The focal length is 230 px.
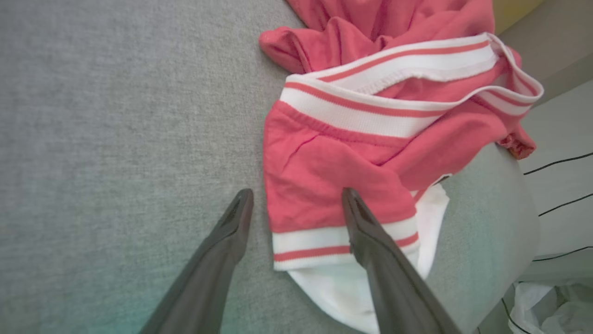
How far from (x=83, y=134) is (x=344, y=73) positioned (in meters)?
0.11

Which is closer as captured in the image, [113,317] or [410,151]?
[113,317]

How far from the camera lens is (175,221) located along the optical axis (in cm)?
9.1

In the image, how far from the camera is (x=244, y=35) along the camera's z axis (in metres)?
0.14

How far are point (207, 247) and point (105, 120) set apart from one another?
0.224ft

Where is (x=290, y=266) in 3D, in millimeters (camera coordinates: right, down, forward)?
(-3, 40, 102)

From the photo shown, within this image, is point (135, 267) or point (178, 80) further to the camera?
point (178, 80)

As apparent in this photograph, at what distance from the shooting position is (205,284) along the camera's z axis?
0.06 m

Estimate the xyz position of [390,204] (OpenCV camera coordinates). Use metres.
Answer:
(0.042, 0.012, 0.102)

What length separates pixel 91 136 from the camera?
0.276 feet

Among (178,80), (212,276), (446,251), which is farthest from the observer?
(446,251)

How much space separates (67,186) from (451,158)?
0.17m

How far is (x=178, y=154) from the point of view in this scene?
0.325 feet

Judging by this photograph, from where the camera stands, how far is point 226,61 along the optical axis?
5.08 inches

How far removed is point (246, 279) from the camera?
0.10 m

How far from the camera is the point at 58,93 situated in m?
0.08

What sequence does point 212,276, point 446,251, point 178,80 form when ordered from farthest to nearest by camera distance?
1. point 446,251
2. point 178,80
3. point 212,276

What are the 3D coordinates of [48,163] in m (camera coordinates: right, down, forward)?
(-0.086, -0.005, 0.075)

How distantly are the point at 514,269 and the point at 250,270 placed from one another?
0.35 meters

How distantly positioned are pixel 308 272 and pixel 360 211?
39 mm

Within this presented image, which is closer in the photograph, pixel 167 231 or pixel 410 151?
pixel 167 231

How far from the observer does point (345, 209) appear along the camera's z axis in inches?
3.79

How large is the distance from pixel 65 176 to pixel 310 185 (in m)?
0.09
